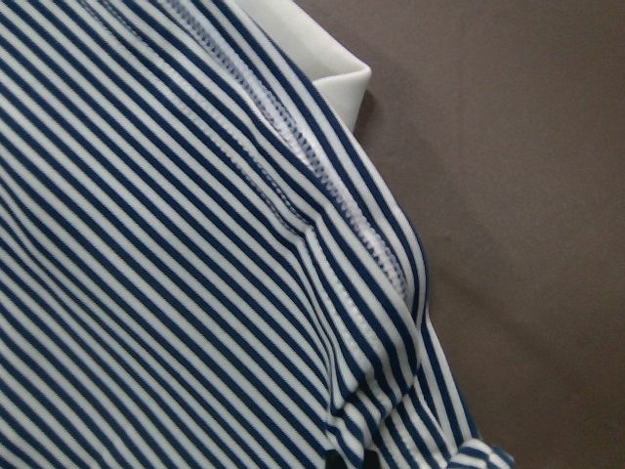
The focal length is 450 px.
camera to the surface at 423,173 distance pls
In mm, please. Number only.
166

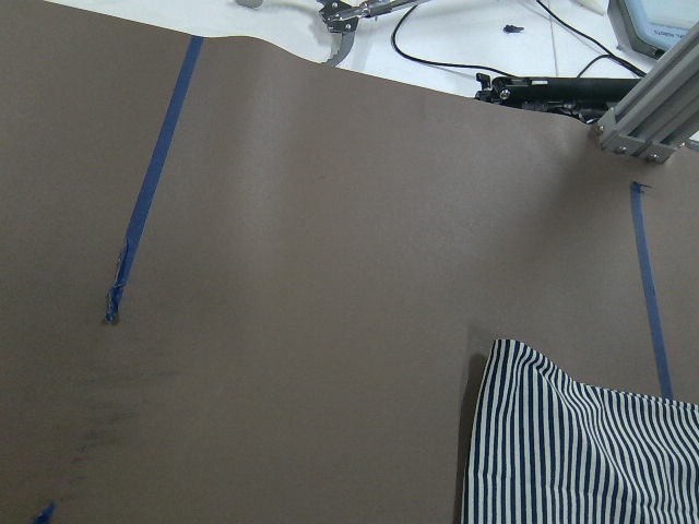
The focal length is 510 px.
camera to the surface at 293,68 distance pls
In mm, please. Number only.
432

